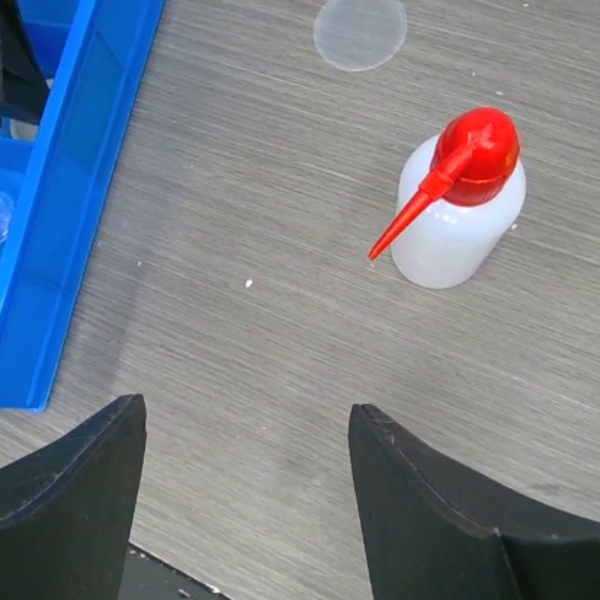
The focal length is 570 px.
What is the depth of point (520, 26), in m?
0.373
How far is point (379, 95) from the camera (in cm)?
38.5
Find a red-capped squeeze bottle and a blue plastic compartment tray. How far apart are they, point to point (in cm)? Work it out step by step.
Red-capped squeeze bottle: at (464, 182), depth ≈ 23.4 cm
Blue plastic compartment tray: at (93, 44), depth ≈ 35.2 cm
Offset across the image ≈ 22.3 cm
Depth offset = 35.2 - 23.4 = 11.8 cm
Total distance = √(offset across the image² + depth offset²) = √(22.3² + 11.8²) = 25.2 cm
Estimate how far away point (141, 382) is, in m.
0.391
